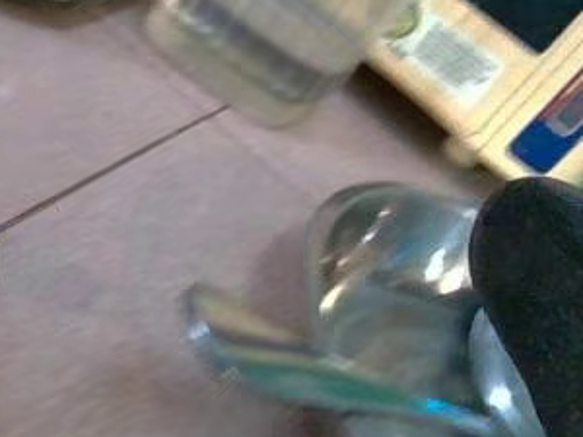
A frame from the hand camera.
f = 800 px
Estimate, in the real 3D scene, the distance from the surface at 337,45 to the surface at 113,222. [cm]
12.5 cm

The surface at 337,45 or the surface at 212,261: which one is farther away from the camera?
The surface at 337,45

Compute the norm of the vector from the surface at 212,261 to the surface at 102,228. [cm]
3.4 cm

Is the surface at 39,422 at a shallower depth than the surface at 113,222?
Yep

